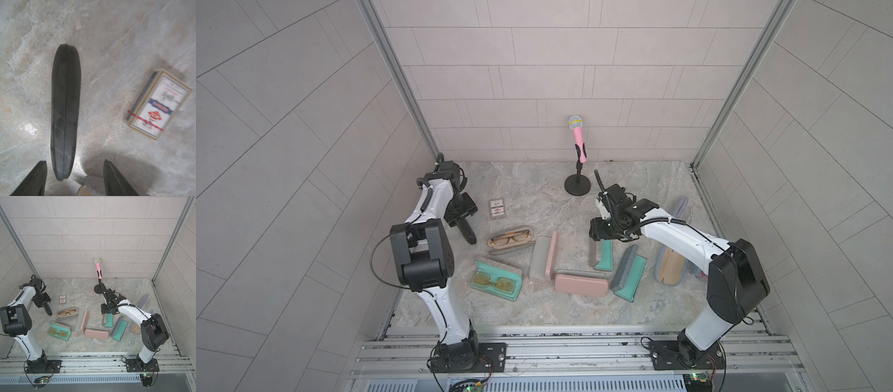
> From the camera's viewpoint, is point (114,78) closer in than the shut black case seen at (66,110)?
no
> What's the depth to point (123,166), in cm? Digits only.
22.2
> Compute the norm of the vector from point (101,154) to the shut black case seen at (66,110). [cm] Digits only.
12.3
